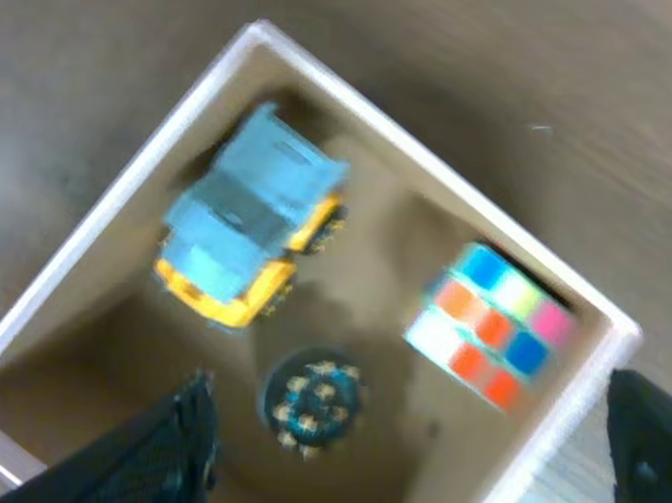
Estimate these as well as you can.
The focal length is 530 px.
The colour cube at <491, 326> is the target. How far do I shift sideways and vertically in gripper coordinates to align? 42 millimeters to the right, 77 millimeters down
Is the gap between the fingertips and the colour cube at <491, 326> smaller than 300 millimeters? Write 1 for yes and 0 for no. 1
